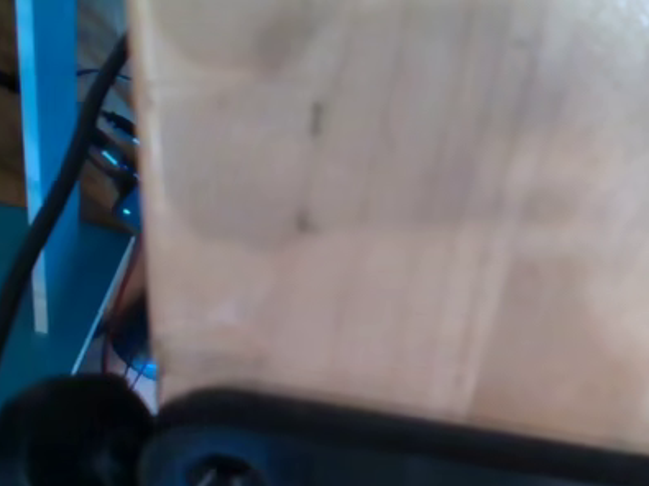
Estimate the distance that separates the spot at (434, 125) and the spot at (202, 55).
A. 5.3 centimeters
B. 2.4 centimeters
B

Need depth of the spot at (462, 353) from the camera.
A. 21.4 centimeters
B. 37.2 centimeters
C. 12.3 centimeters
C

Check which of the spot at (84, 77) and the spot at (454, 45) is farther from the camera.
A. the spot at (84, 77)
B. the spot at (454, 45)
A

What is the direct line distance between the spot at (84, 77) and the spot at (454, 45)?
A. 45.6 centimeters
B. 91.6 centimeters
B

Camera distance of the spot at (73, 304)?
A. 45.8 centimeters
B. 70.0 centimeters
C. 30.0 centimeters
D. 107.0 centimeters
D

how far the spot at (365, 291) from the spot at (462, 353)
Measure in cm.
1.5 centimeters

Check: the spot at (434, 125) nearer than 4 centimeters to camera?
A. No
B. Yes
A

the depth at the spot at (365, 291)?
A. 11.9 centimeters
B. 7.5 centimeters
A

